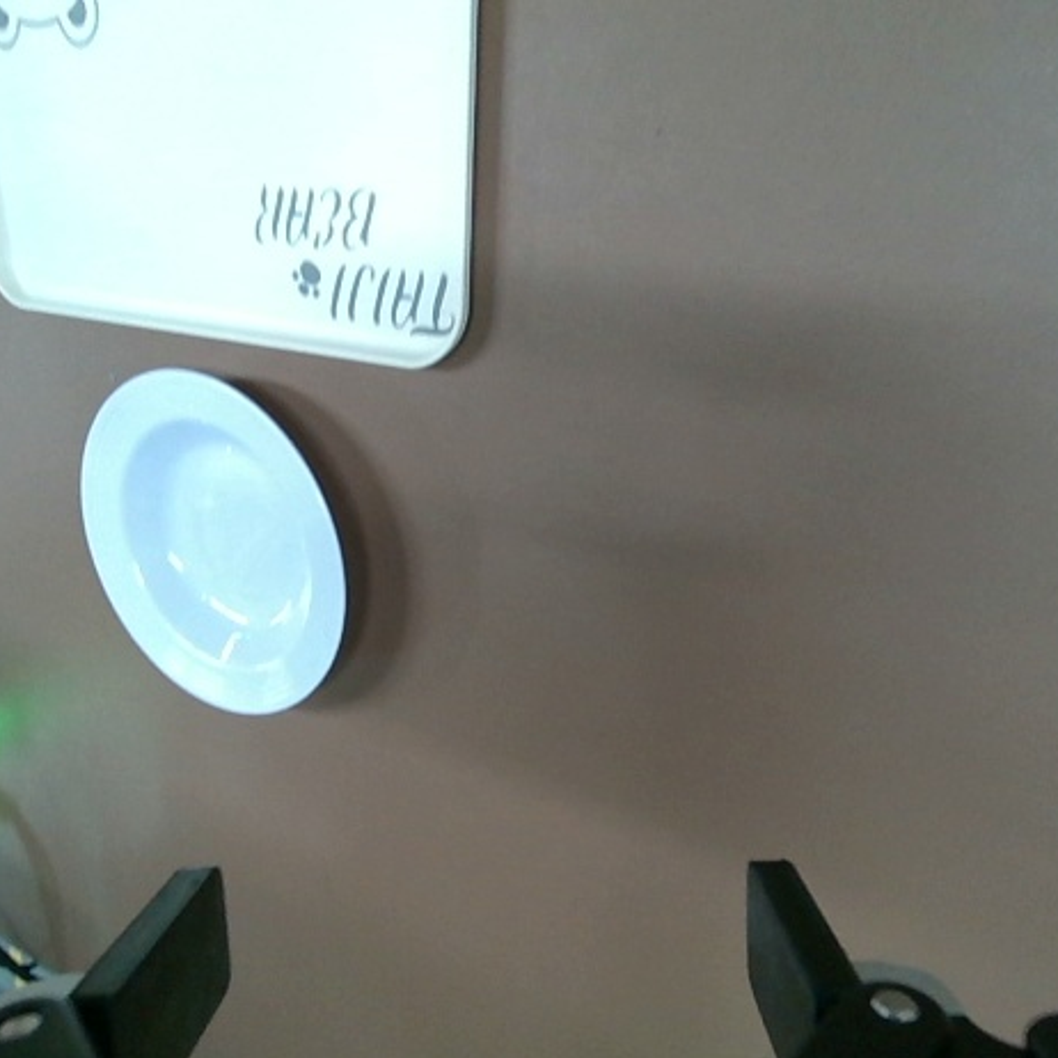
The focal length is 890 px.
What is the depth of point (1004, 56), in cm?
31.6
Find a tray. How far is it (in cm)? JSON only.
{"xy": [225, 161], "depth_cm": 48.5}
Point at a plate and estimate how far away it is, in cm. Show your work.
Location: (218, 543)
Opposite edges: (147, 375), (281, 711)
Size in pixels = √((281 − 147)² + (711 − 375)²) = 362 px
Physical size ≈ 21.8 cm
Depth = focal length × physical size ÷ size in pixels = 890 × 21.8 ÷ 362 = 53.6 cm
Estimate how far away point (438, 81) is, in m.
0.41
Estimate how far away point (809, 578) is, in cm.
40.6
